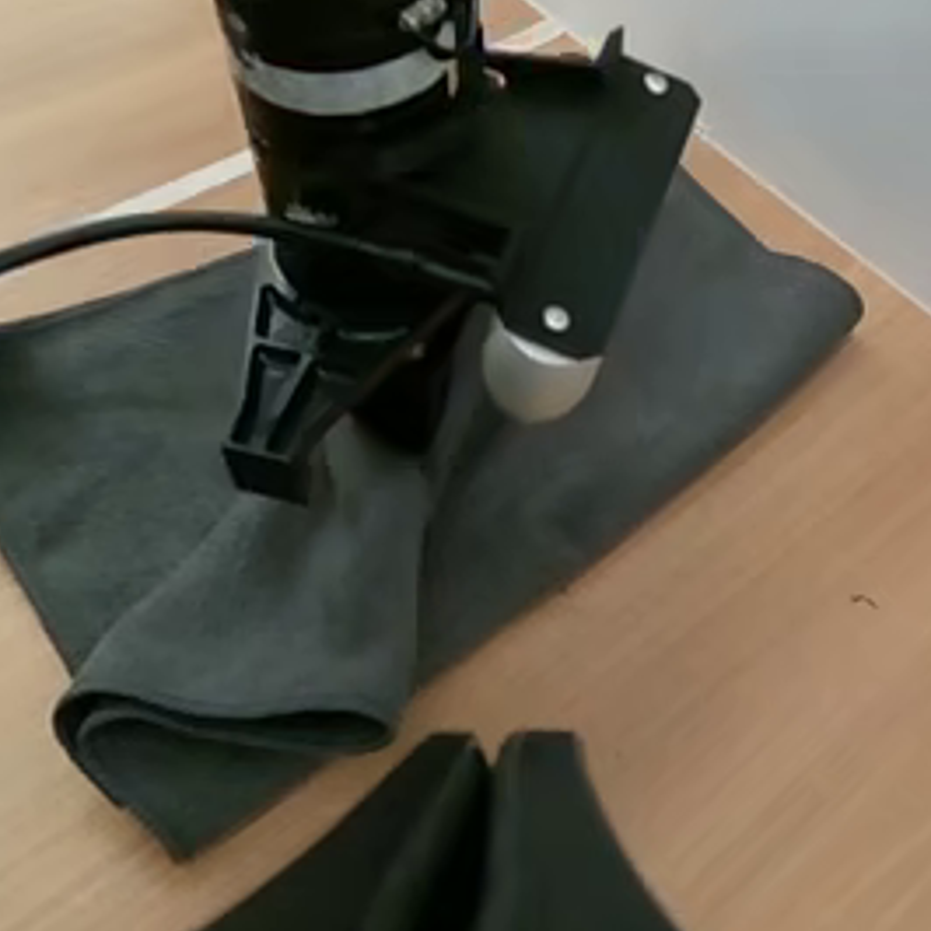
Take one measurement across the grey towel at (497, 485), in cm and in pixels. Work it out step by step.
Actual span ~ 26.7 cm
Edges: (32, 598), (757, 423)
Span in the image = sqrt((757 - 32)**2 + (598 - 423)**2) = 746 px
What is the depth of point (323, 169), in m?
0.345
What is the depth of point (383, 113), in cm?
33.6
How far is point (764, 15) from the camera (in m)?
0.598
